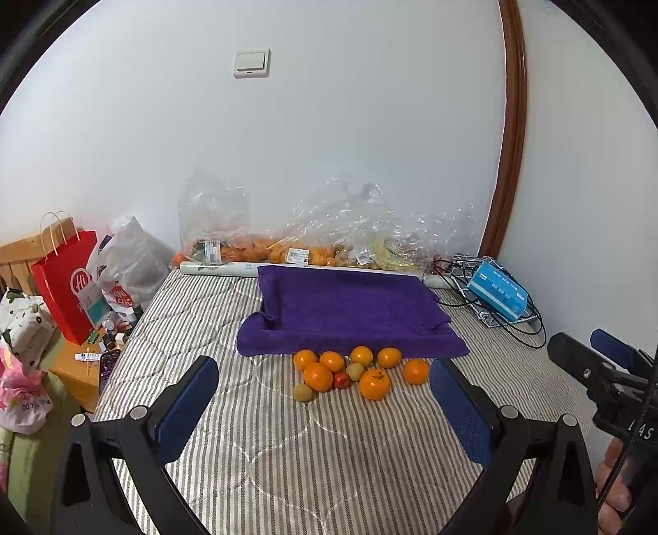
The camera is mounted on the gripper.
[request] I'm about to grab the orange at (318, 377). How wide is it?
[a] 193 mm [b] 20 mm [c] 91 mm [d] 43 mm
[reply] [d]
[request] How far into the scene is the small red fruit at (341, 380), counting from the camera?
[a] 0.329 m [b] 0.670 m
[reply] [a]
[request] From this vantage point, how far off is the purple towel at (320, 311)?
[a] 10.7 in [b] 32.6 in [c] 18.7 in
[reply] [c]
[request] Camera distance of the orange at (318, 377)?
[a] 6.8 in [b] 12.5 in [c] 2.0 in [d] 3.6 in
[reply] [b]
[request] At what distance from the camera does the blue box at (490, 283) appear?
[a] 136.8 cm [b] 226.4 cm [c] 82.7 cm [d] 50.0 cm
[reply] [d]
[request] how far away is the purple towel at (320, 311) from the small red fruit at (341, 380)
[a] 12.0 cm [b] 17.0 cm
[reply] [b]
